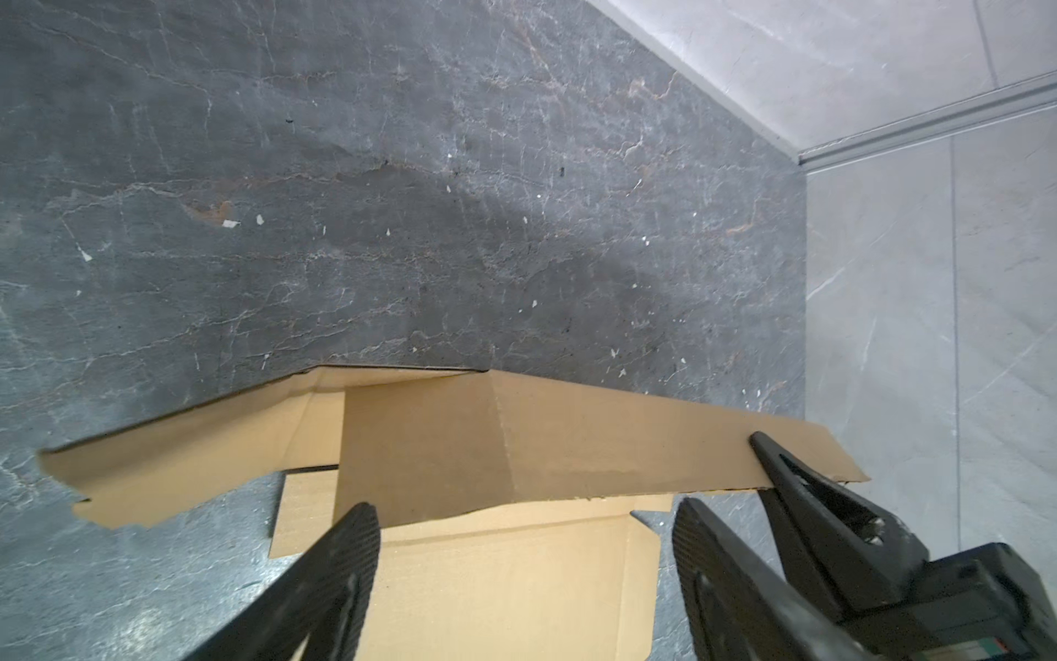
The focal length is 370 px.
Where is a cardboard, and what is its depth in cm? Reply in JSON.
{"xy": [530, 423], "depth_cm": 12.8}
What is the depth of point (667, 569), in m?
0.427
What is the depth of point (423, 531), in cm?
26.6
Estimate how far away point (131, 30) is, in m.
0.186
